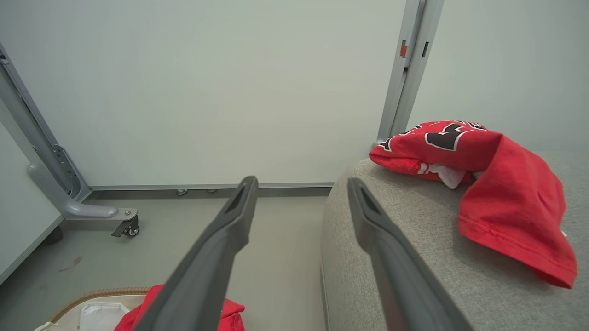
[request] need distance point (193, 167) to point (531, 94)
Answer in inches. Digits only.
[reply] 39.8
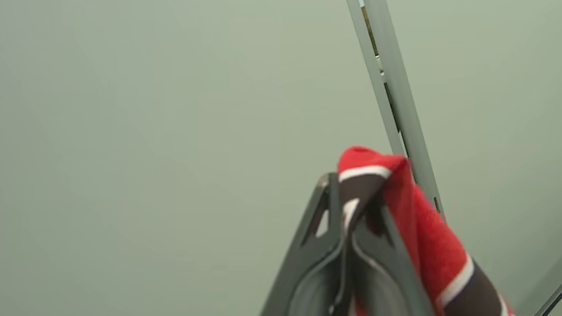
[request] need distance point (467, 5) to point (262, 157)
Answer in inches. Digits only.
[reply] 22.3
